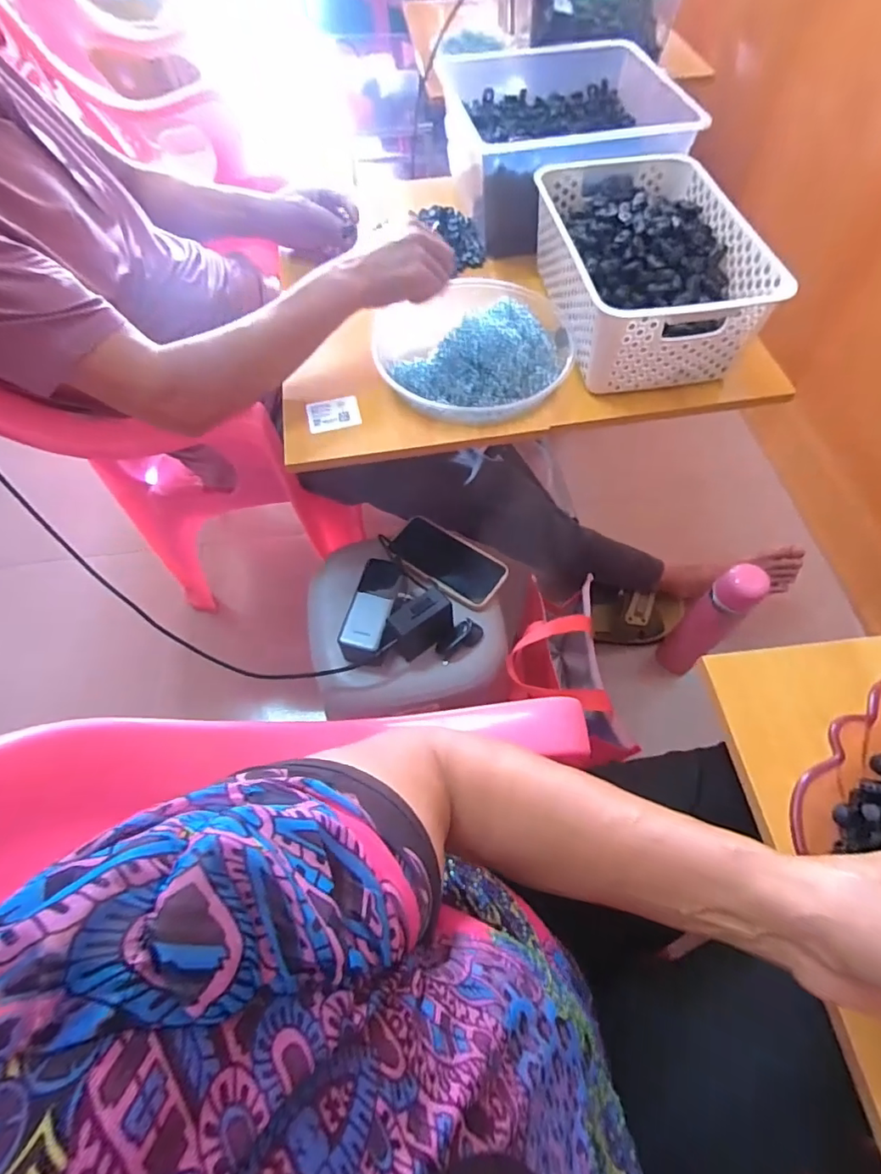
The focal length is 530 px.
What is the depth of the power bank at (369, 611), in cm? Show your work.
Endpoints: (384, 559), (353, 664)
Real size ≈ 13.9 cm
Size in pixels = sqrt((384 - 353)^2 + (664 - 559)^2) = 109 px
Depth = focal length * real size / size in pixels = 530 * 13.9 / 109 = 67.6 cm
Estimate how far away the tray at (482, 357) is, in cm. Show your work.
Endpoints: (371, 351), (573, 351)
Real size ≈ 23.9 cm
Size in pixels = 573 - 371 = 202 px
Depth = focal length * real size / size in pixels = 530 * 23.9 / 202 = 62.7 cm
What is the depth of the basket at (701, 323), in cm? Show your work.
Endpoints: (541, 280), (795, 280)
Real size ≈ 31.0 cm
Size in pixels = 795 - 541 = 254 px
Depth = focal length * real size / size in pixels = 530 * 31.0 / 254 = 64.7 cm
